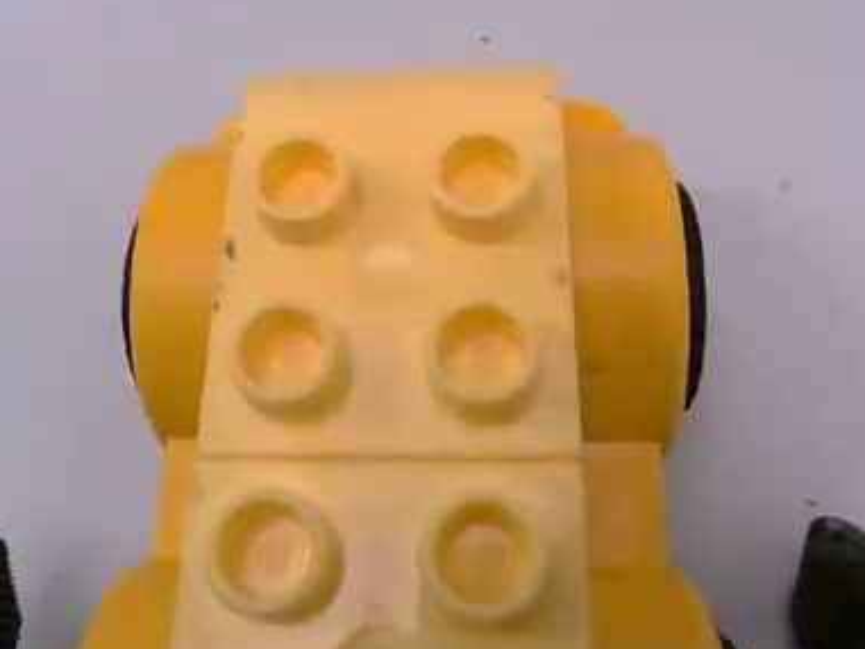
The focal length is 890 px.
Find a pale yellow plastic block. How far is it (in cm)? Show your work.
Pixel: (384, 613)
Edge pixels: (175, 621), (586, 621)
Size in pixels = 586 - 175 = 411 px
True size ~ 3.0 cm
Depth = focal length * true size / size in pixels = 890 * 3.0 / 411 = 6.5 cm
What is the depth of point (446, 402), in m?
0.069
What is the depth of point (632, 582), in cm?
7.4
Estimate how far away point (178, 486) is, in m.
0.085
